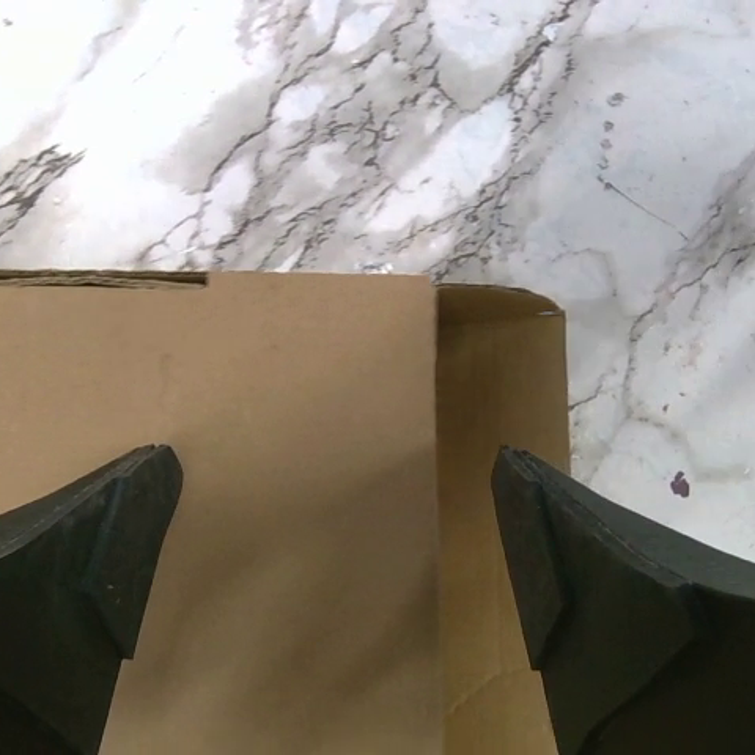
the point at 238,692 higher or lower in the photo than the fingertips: lower
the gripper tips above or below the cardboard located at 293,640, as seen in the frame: above
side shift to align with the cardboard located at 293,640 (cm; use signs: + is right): -1.0
